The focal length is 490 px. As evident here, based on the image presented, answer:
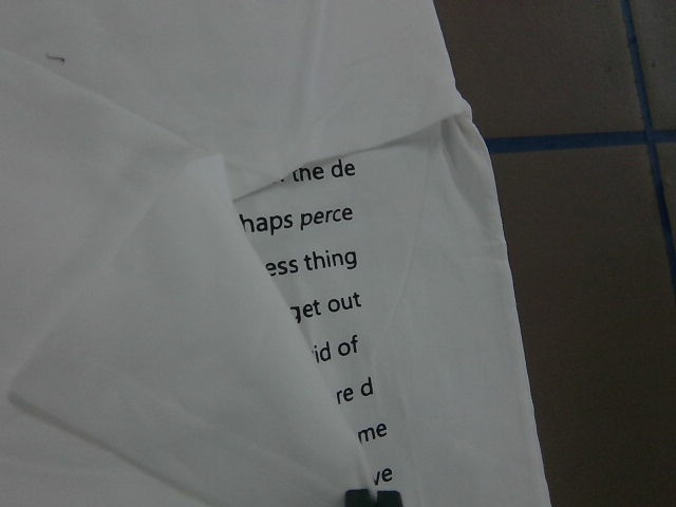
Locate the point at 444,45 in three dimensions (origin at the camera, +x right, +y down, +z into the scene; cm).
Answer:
(6.2, -12.4, 29.0)

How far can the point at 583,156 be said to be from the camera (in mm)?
339

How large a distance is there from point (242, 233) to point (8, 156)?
0.311 feet

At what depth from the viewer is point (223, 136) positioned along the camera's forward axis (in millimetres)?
229

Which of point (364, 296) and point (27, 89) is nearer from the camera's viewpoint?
point (27, 89)

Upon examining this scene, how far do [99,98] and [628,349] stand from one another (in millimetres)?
356

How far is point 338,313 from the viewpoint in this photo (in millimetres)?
246

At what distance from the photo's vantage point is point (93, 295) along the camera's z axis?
0.195 metres

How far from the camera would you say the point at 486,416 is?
0.280 metres

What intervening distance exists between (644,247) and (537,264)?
11.0cm

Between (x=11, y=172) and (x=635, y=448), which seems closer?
(x=11, y=172)

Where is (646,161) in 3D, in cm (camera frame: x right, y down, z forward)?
(23.2, -7.2, 36.9)

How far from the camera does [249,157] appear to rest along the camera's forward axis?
0.232m

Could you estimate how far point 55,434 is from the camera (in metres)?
0.187

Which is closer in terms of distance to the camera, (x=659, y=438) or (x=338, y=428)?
(x=338, y=428)

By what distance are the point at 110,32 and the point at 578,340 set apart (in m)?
0.316

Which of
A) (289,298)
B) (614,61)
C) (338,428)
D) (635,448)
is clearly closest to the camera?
(338,428)

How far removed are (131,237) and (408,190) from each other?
0.144m

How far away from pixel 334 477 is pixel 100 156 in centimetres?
15.9

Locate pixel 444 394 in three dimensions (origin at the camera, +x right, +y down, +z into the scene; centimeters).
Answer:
(5.8, 7.6, 26.9)

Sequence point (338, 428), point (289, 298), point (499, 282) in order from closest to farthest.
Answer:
1. point (338, 428)
2. point (289, 298)
3. point (499, 282)

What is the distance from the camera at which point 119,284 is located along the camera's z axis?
0.198m

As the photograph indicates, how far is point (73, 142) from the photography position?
202 millimetres
